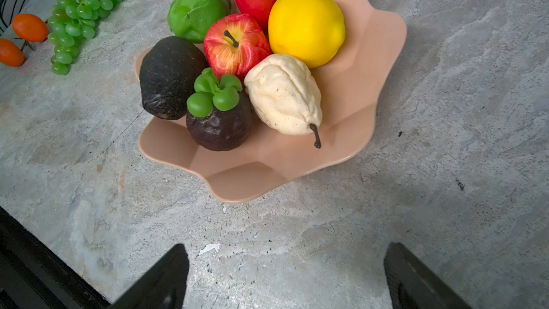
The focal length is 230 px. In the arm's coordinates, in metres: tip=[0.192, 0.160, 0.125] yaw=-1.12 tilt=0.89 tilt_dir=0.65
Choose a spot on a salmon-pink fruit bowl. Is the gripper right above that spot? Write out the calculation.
Salmon-pink fruit bowl: pixel (357, 82)
Spot straight below the gripper: (315, 241)
Gap right in the image ≈ 0.048 m
Gap up in the image ≈ 0.124 m
Image right, in the arm's axes = (cos(yaw), sin(yaw)) = (cos(-1.12), sin(-1.12)) = (0.436, -0.900)
Image up, in the arm's axes = (-sin(yaw), cos(yaw)) = (0.900, 0.436)
Move = gap right × image right + gap up × image up = 0.048 × (0.436, -0.900) + 0.124 × (0.900, 0.436) = (0.133, 0.011) m
Goal = tip + move = (0.192, 0.160) + (0.133, 0.011) = (0.325, 0.171) m
Length of the move = √(0.133² + 0.011²) = 0.133 m
Lined up (within 0.02 m)? 0.133 ≥ 0.02, so no
